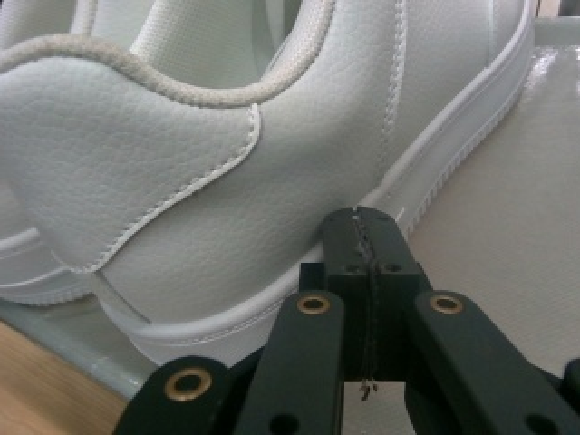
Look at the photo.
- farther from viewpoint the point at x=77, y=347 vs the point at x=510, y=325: the point at x=77, y=347
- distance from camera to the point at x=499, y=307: 11cm
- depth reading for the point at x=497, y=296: 12cm
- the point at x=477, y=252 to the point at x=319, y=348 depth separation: 8cm
